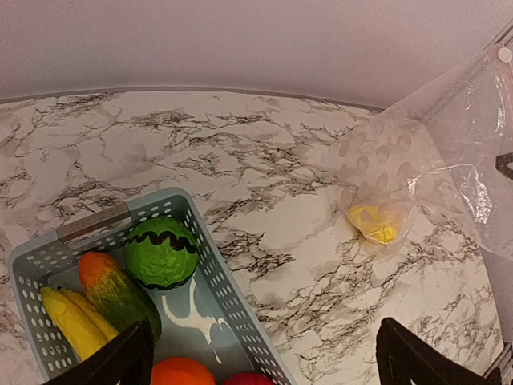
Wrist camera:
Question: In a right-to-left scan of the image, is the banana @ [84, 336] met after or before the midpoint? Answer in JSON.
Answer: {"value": "after"}

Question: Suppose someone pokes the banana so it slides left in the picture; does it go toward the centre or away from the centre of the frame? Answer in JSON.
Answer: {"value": "away from the centre"}

